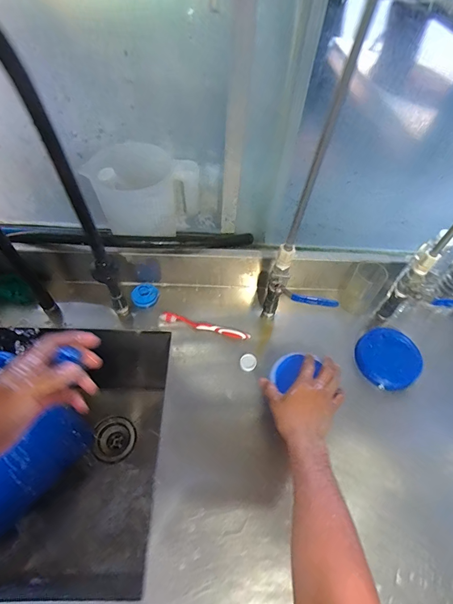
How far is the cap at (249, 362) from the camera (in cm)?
67.9
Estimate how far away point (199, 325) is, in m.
0.71
